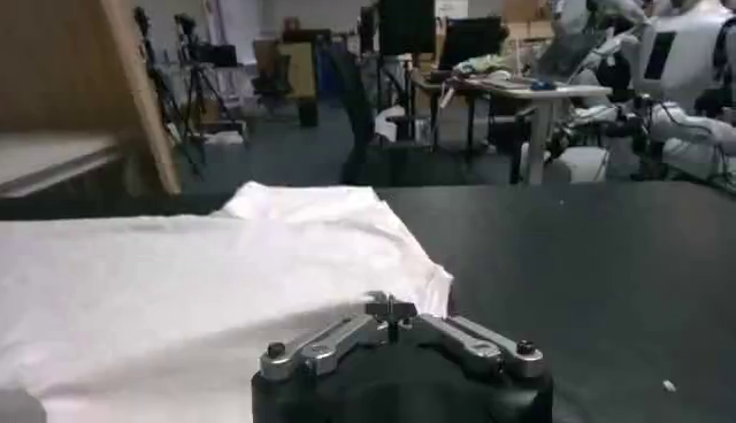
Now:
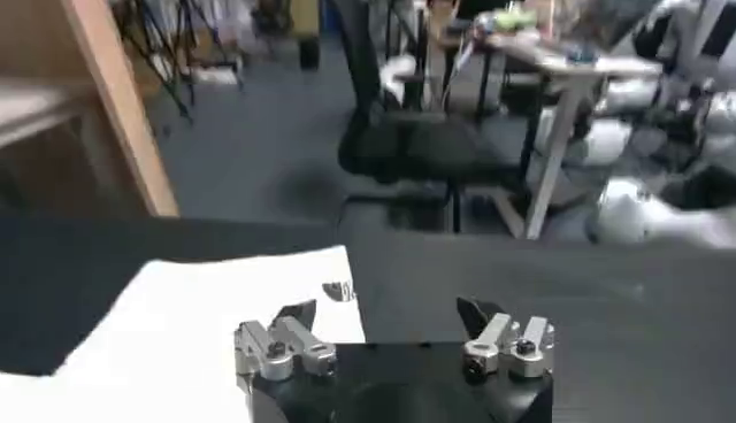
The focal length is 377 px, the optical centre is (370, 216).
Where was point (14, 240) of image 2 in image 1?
[118, 209]
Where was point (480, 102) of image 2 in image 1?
[468, 145]
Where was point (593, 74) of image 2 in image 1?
[553, 95]
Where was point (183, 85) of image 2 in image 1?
[193, 147]
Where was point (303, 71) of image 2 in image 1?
[302, 129]
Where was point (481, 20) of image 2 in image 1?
[458, 66]
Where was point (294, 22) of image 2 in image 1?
[293, 89]
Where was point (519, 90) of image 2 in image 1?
[502, 129]
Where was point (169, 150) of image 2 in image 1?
hidden
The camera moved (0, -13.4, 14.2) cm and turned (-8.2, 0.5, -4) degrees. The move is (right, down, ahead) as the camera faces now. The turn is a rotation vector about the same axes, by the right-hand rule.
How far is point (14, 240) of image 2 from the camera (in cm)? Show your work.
Match in image 1: (118, 209)
Lens distortion: small
Without the rotation = (118, 209) rotated by (8.2, -0.5, 4) degrees = (112, 136)
Disparity in y = 136 − 240 = -104 px
Pixels from centre = 136 − 216 = -80 px
Depth = (focal length × move down − pixels from centre × move ahead) / disparity = (377 × (-13.4) − (-80) × 14.2) / (-104) = (-5051.8 − (-1136)) / (-104) = -3915.8 / (-104) = 37.7 cm
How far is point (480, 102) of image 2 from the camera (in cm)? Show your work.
Match in image 1: (468, 145)
Lens distortion: small
Without the rotation = (468, 145) rotated by (8.2, -0.5, 4) degrees = (475, 95)
Disparity in y = 95 − 102 = -7 px, too small to triangulate
Depth ≈ 325.0 cm
